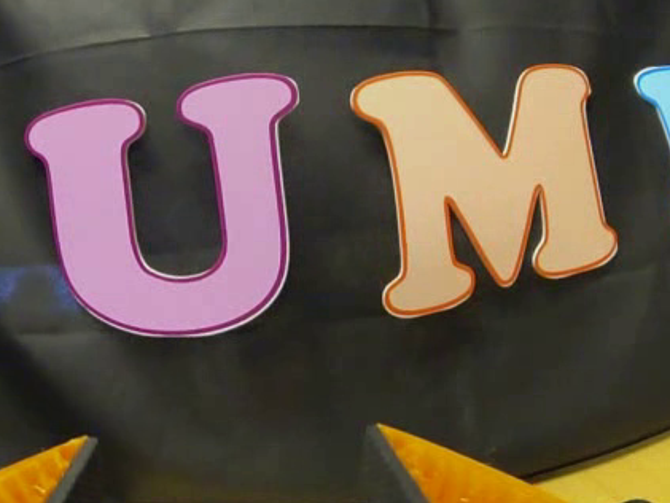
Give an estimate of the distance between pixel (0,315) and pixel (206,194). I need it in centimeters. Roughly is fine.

30

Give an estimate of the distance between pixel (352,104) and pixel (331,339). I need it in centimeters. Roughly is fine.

31

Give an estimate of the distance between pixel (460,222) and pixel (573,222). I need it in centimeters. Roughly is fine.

15

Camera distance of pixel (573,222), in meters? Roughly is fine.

0.59

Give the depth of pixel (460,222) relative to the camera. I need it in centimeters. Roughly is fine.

58

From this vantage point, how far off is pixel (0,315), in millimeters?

510

